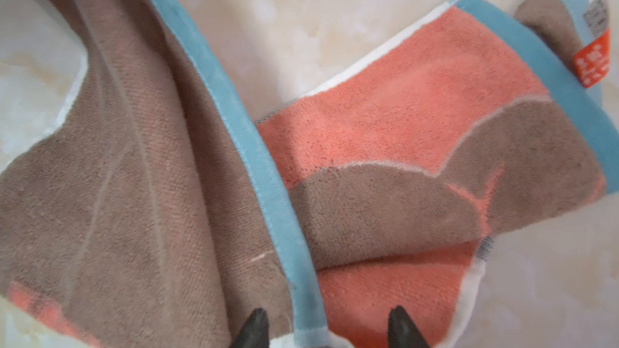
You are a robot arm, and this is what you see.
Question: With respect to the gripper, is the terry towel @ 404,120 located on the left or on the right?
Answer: right

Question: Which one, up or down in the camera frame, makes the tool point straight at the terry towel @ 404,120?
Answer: up

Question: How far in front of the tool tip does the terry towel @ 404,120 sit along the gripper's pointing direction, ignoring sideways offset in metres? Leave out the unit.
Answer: 0.074

